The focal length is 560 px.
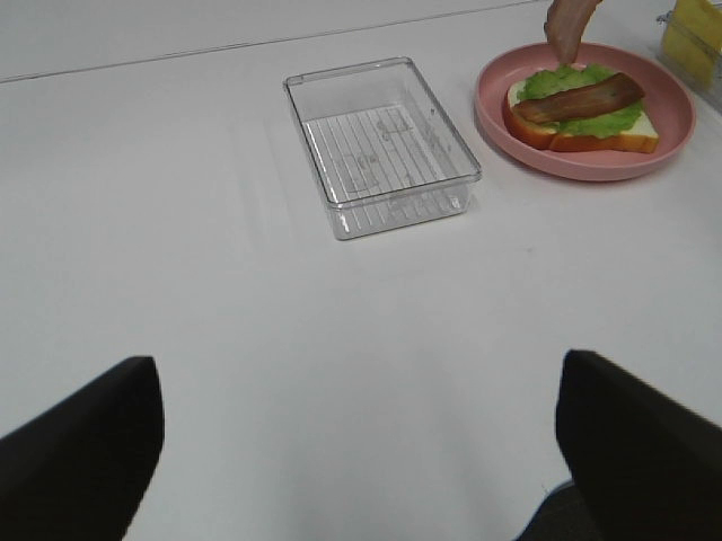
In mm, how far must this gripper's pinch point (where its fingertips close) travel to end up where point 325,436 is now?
261

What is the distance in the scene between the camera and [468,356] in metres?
0.40

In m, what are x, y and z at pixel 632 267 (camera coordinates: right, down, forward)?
(0.220, 0.018, 0.452)

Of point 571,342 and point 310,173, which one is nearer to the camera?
point 571,342

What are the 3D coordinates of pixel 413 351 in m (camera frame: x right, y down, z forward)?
(0.040, 0.077, 0.404)

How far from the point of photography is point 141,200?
510 millimetres

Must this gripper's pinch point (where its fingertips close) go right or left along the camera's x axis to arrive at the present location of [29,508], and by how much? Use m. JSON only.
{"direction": "left", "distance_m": 0.043}

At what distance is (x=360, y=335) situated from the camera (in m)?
0.41

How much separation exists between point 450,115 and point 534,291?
0.766 feet

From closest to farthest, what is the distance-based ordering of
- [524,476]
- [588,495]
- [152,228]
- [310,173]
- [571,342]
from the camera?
1. [588,495]
2. [524,476]
3. [571,342]
4. [152,228]
5. [310,173]

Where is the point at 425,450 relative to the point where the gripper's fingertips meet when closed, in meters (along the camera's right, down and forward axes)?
(0.043, 0.099, 0.236)

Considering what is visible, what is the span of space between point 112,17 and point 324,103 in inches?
14.04

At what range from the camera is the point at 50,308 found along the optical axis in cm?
43.3

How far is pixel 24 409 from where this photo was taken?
37.9cm

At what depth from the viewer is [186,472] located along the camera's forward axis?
350 millimetres

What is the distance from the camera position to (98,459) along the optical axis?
0.306 ft

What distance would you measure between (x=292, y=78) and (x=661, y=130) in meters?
0.36

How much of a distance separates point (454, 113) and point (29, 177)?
0.42 m

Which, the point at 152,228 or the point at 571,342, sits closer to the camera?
the point at 571,342

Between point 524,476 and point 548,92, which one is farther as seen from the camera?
point 548,92

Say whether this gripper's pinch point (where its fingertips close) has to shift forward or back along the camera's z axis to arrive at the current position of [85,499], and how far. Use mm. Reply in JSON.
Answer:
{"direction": "back", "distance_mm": 31}

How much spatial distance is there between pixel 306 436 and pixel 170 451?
86 millimetres

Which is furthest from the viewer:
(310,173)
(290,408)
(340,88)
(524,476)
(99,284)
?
(340,88)

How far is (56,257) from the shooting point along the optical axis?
46.6cm

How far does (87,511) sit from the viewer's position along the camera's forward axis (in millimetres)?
90

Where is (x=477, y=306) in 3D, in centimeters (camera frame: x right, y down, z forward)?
(9.2, 4.7, 43.0)

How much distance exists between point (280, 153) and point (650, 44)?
471mm
